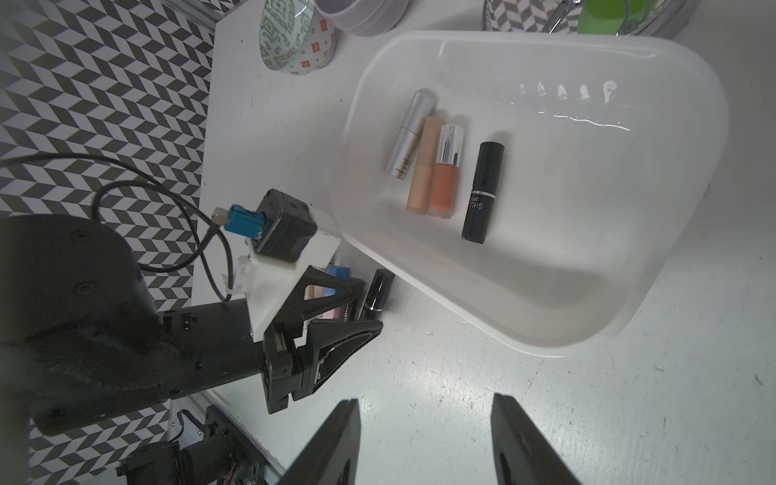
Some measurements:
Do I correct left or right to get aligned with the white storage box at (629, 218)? right
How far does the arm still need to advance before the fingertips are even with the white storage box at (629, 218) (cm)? approximately 11.2 cm
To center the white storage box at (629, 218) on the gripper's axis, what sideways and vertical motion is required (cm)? right: 14.3 cm; up: 2.7 cm
